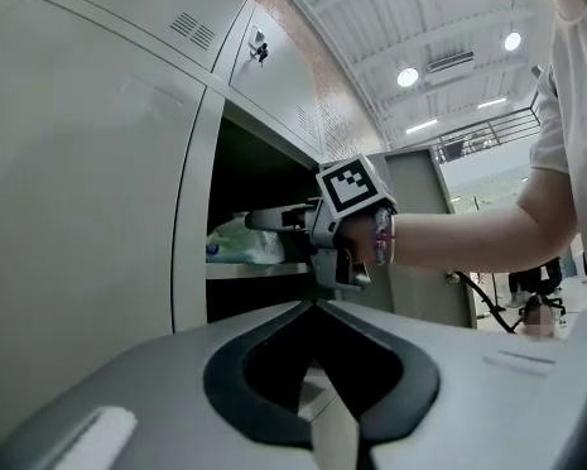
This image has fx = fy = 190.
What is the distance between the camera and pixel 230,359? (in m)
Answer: 0.054 m
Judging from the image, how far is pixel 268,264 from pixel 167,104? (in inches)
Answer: 9.7 in
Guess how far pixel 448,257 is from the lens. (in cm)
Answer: 19.3 cm
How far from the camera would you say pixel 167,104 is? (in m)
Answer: 0.155 m
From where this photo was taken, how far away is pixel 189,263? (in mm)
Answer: 162 mm
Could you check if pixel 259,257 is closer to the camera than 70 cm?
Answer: Yes
